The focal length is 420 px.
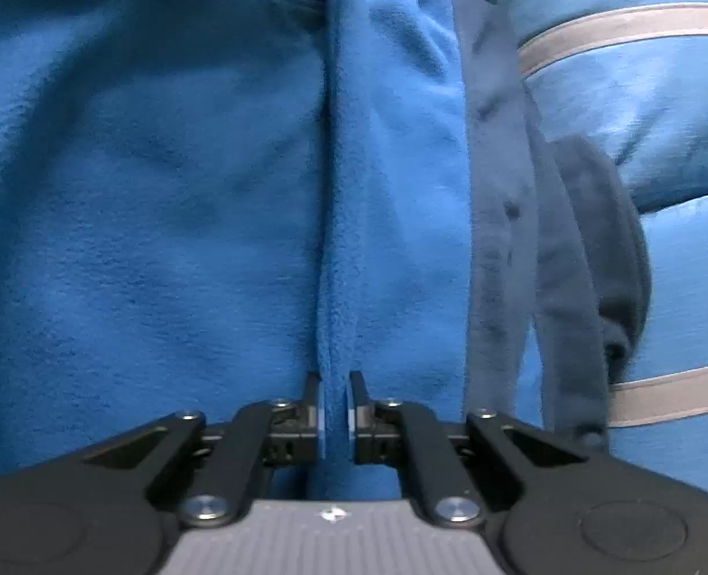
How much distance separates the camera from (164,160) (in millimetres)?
147

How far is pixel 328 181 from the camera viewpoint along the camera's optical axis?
0.19 m

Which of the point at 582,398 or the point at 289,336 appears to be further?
the point at 582,398

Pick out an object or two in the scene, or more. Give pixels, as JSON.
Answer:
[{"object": "grey-blue band", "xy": [496, 192]}]

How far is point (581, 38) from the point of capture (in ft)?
1.12

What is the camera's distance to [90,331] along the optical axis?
0.12 metres

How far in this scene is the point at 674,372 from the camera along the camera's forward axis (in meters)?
0.30

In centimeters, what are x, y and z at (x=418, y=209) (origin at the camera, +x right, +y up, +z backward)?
(3.5, 4.2, -22.9)

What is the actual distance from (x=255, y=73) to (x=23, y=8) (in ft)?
0.37

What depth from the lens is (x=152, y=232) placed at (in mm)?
141

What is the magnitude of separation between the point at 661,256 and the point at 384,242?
0.29 m

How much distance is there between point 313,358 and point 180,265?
0.06 meters

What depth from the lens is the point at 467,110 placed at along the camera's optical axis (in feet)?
0.95

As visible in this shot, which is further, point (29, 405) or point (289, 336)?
point (289, 336)

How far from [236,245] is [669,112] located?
1.323 feet

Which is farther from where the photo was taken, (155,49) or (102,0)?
(155,49)

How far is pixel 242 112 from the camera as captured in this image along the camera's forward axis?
0.17 m

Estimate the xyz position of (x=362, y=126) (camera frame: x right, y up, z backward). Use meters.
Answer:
(0.005, 0.080, -0.205)
